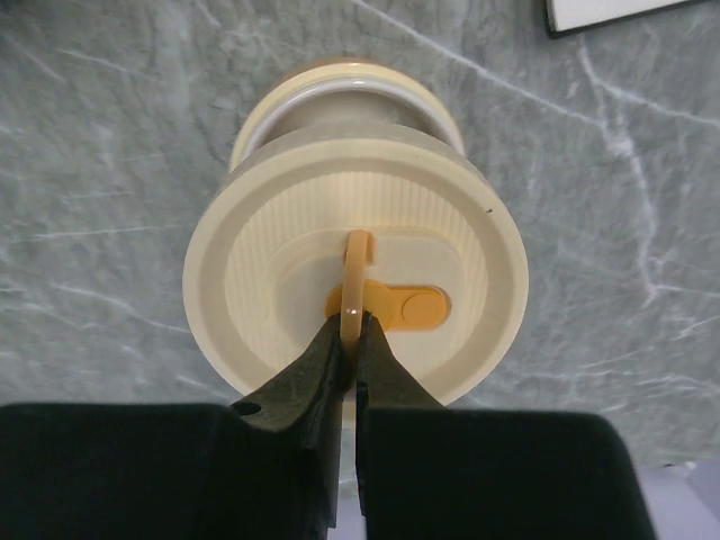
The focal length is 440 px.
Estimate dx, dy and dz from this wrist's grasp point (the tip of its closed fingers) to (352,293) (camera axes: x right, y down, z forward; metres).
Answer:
(0.001, -0.011, -0.022)

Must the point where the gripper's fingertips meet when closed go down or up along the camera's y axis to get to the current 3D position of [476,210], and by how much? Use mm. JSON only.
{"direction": "up", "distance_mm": 35}

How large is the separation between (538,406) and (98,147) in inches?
15.65

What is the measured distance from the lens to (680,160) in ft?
0.942

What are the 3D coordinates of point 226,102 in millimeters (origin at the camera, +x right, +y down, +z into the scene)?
(-74, -85, 229)

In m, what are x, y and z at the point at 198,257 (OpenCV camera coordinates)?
(-0.053, -0.003, 0.138)

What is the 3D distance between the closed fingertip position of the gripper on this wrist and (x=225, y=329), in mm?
45

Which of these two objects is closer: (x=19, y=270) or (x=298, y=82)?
(x=298, y=82)

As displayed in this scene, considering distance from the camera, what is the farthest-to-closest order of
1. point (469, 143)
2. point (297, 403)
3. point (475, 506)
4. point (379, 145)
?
point (469, 143)
point (379, 145)
point (297, 403)
point (475, 506)

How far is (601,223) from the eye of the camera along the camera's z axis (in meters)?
0.305

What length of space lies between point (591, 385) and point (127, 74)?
0.425 metres

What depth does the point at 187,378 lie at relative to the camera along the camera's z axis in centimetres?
32.7

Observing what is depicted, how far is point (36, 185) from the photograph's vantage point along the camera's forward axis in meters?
0.237

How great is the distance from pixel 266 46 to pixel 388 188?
13.4 cm

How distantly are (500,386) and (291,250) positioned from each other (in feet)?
0.980

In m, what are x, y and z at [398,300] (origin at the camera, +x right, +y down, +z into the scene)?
(0.010, 0.011, 0.143)

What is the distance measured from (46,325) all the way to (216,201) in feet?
0.764

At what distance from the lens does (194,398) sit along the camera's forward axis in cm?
33.9

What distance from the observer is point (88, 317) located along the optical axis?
0.286 m

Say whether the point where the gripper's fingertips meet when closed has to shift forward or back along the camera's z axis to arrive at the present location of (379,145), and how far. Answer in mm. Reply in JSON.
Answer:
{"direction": "back", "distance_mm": 28}

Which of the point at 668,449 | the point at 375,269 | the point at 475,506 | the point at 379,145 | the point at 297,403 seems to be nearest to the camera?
the point at 475,506

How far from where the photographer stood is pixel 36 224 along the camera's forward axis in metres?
0.248

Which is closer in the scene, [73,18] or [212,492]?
[212,492]

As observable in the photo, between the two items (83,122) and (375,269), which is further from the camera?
(83,122)

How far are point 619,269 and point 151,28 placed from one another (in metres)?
0.337

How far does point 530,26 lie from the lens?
0.755 ft

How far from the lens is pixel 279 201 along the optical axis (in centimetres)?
13.6
